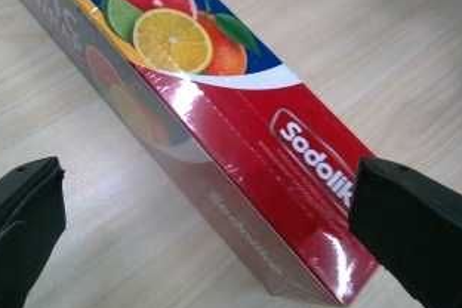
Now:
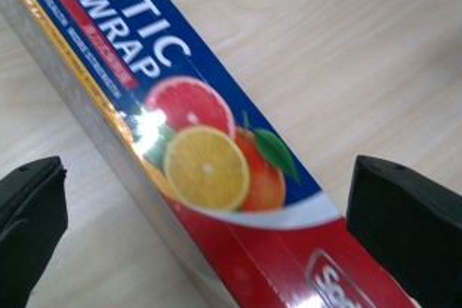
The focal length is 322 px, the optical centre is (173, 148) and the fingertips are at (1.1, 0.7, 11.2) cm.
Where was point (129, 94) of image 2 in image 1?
out of view
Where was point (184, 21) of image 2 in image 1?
out of view
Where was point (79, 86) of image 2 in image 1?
out of view
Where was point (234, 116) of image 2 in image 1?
[196, 2]
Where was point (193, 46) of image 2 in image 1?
out of view
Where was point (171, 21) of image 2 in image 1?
out of view
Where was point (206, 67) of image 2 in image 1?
out of view
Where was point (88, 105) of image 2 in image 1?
[64, 6]
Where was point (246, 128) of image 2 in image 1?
[208, 12]
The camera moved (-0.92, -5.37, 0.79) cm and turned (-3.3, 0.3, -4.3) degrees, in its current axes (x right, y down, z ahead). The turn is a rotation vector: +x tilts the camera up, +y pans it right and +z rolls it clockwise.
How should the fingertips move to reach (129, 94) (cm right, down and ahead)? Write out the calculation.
In image 1: out of view, so can't triangulate
Depth ≈ 11.2 cm
Right of the camera = (x - centre x) * depth / focal length = (129 - 173) * 11.2 / 322 = -1.5 cm
Down from the camera = (y - centre y) * depth / focal length = (94 - 148) * 11.2 / 322 = -1.9 cm
Offset = (right, down, depth) - fingertips = (-1.5, -1.9, 11.2) - (1.1, 0.7, 11.2) = (-2.6, -2.6, 0.0) cm
Between the fingers? no
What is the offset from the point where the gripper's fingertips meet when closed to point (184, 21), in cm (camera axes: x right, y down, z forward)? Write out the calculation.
In image 1: out of view, so can't triangulate
Depth ≈ 12.5 cm
Right of the camera = (x - centre x) * depth / focal length = (184 - 173) * 12.5 / 322 = 0.4 cm
Down from the camera = (y - centre y) * depth / focal length = (21 - 148) * 12.5 / 322 = -4.9 cm
Offset = (right, down, depth) - fingertips = (0.4, -4.9, 12.5) - (1.1, 0.7, 11.2) = (-0.7, -5.6, 1.3) cm
Between the fingers? no
